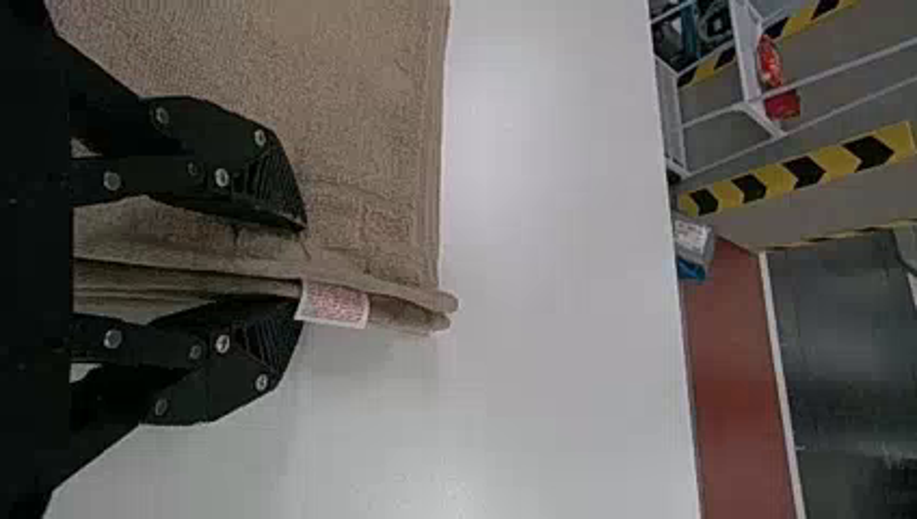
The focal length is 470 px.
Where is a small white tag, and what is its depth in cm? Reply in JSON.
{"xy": [331, 305], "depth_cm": 20.4}
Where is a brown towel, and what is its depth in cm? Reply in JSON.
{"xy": [323, 68], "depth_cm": 24.6}
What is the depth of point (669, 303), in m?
0.388
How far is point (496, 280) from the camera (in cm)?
28.7
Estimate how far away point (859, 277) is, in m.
3.893
